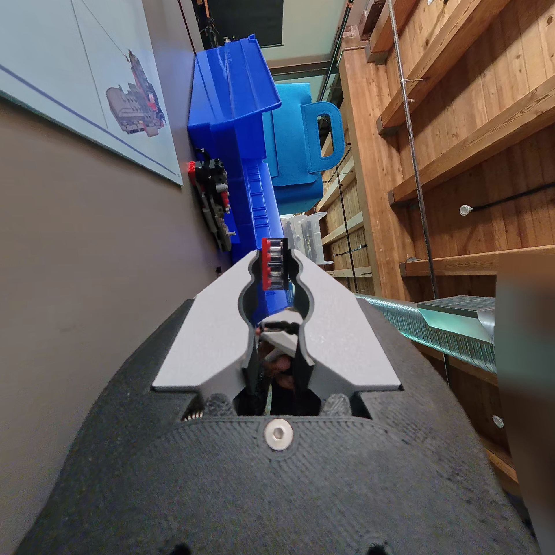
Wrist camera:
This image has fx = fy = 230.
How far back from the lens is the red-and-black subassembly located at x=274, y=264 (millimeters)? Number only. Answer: 146
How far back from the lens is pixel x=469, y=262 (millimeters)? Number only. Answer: 2617
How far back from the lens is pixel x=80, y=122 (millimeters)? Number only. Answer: 82
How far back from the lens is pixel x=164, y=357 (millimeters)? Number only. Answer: 72
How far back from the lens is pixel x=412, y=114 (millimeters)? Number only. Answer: 3542
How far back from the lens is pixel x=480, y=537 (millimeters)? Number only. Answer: 38
